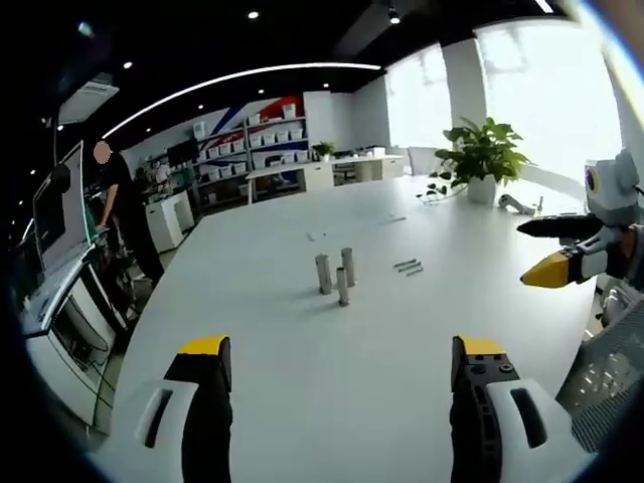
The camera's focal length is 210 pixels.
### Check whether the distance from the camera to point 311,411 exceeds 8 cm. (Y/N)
Y

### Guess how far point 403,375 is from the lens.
20.2 cm

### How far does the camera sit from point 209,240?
64.3 cm

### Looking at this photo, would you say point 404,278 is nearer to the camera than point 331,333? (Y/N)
N

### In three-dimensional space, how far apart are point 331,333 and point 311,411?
11.6 cm

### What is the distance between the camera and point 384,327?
27.3 cm

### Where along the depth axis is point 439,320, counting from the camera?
26.7 cm

